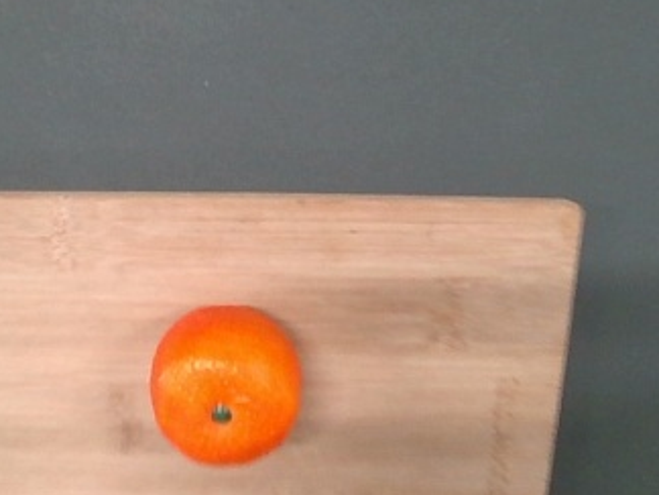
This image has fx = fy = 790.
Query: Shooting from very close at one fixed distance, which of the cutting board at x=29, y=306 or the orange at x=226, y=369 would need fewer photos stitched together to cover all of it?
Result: The orange.
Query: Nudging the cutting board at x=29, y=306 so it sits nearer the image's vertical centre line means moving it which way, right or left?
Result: Right.
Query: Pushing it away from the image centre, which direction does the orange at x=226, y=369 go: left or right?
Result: Left.
